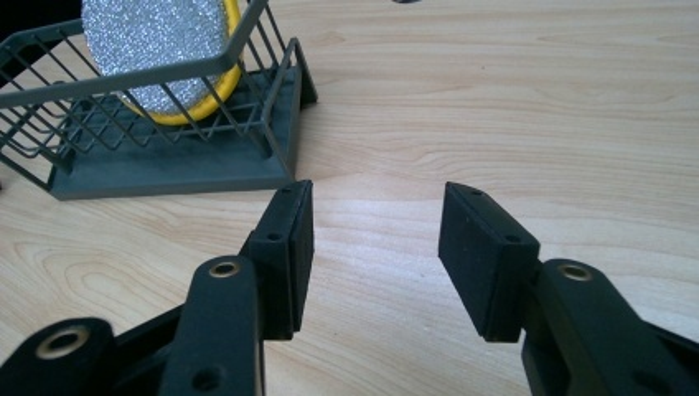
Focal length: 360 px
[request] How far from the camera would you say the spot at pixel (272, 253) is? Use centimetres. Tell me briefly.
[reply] The distance from the camera to the spot at pixel (272, 253) is 7.4 centimetres.
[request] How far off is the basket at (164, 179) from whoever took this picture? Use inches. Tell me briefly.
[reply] The distance between the lens and the basket at (164, 179) is 10.7 inches.
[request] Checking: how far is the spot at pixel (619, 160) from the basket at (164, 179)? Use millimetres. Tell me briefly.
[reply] The 3D distance between the spot at pixel (619, 160) and the basket at (164, 179) comes to 302 millimetres.
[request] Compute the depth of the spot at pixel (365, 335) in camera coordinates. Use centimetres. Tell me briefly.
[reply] The distance between the lens and the spot at pixel (365, 335) is 18.1 centimetres.
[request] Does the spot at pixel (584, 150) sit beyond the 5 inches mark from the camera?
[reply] Yes
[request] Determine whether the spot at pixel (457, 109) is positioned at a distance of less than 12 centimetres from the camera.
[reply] No
